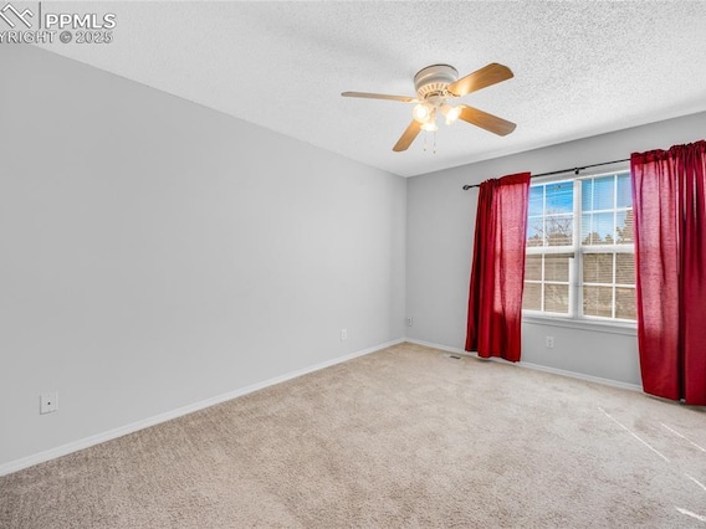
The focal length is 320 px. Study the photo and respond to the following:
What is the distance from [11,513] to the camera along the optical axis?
61.2 inches

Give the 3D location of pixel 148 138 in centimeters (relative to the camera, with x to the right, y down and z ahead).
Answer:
(-151, -93, 240)

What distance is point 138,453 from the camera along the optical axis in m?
2.04

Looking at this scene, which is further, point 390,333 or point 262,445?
point 390,333

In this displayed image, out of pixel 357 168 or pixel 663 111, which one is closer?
pixel 663 111

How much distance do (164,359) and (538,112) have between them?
365 cm

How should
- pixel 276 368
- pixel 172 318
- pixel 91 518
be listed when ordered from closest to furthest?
1. pixel 91 518
2. pixel 172 318
3. pixel 276 368

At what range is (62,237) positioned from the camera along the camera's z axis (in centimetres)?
204

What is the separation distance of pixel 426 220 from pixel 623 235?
2.21 metres

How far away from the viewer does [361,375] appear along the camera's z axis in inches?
134

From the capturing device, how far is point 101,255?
2.18 metres

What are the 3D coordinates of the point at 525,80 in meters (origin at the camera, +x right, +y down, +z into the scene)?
(1.21, -1.30, 2.24)

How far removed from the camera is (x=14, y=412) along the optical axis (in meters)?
1.89

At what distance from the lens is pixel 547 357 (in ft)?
11.6

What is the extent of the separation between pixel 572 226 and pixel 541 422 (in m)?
2.13

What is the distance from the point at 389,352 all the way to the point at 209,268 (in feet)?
8.39

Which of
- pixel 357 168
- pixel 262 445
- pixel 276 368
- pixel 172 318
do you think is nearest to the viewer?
pixel 262 445

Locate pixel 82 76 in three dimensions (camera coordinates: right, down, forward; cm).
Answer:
(-176, -123, 212)

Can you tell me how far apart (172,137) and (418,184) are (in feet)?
10.6

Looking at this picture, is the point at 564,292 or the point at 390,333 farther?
the point at 390,333

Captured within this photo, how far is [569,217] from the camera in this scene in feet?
11.3

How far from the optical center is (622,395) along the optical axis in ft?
9.36

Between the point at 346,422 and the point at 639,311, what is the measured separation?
280 cm
